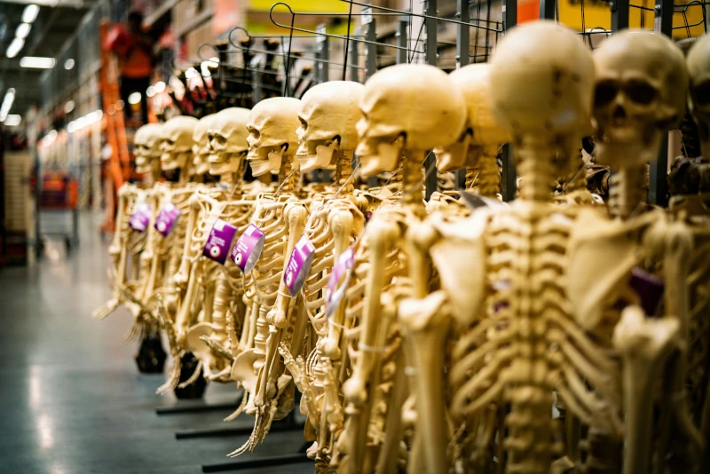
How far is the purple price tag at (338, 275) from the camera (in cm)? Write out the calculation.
Endpoints: (353, 248), (325, 297)
Real span ≈ 16.1 cm
Apparent span = √((353 - 325)² + (297 - 248)²) = 56 px
Focal length ≈ 770 px
Depth = focal length · real span / apparent span = 770 · 16.1 / 56 = 221.4 cm
